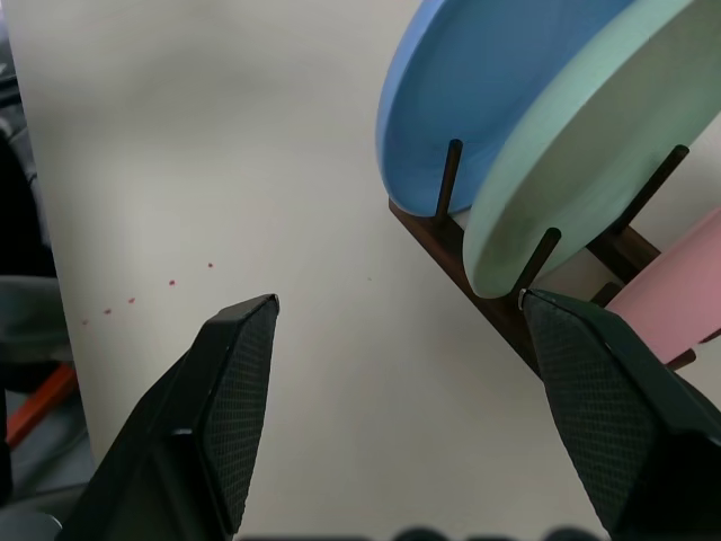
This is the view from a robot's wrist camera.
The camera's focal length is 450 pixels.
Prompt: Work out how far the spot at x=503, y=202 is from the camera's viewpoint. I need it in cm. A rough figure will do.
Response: 17 cm

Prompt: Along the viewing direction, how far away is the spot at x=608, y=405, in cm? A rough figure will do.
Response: 7 cm

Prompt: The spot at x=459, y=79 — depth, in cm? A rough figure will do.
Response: 22 cm

